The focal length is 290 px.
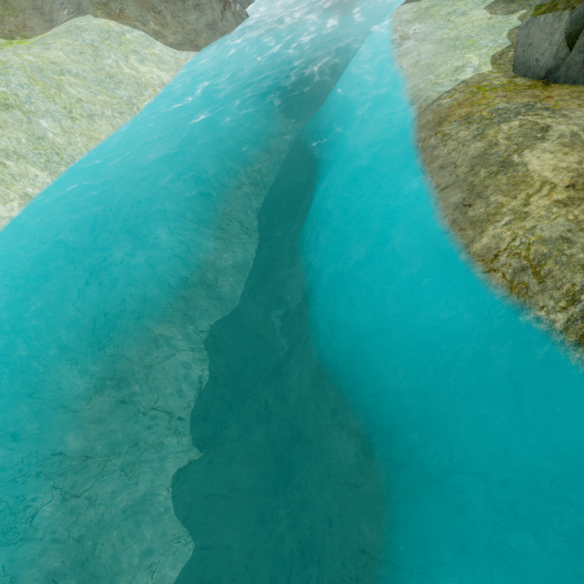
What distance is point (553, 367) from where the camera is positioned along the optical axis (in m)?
5.53

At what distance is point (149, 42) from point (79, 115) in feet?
27.2

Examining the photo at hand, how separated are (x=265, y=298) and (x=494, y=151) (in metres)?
10.9

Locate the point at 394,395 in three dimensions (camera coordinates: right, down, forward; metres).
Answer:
(2.83, 2.85, 8.04)

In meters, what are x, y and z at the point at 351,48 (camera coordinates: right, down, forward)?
(4.79, -19.51, 23.42)

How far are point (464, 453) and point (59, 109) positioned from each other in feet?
71.7

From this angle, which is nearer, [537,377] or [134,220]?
[537,377]

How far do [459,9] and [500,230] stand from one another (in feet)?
47.3

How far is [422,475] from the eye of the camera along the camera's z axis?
734 centimetres

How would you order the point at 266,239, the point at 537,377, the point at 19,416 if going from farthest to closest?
the point at 266,239 > the point at 19,416 > the point at 537,377

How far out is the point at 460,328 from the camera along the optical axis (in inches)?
269

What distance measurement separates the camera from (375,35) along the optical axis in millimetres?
15625

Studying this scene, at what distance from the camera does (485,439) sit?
642cm

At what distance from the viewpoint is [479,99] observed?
8805mm

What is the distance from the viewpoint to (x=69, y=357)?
473 inches

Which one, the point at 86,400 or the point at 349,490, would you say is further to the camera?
the point at 86,400

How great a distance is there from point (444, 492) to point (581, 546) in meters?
2.33

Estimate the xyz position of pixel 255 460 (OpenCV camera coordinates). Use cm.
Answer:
(-170, 775, 1345)

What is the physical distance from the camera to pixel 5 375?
1089 cm

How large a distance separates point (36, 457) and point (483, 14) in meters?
25.3

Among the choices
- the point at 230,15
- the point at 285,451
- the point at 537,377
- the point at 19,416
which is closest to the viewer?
the point at 537,377

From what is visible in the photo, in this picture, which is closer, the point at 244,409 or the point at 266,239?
the point at 244,409

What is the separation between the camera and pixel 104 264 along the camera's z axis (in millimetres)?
13211
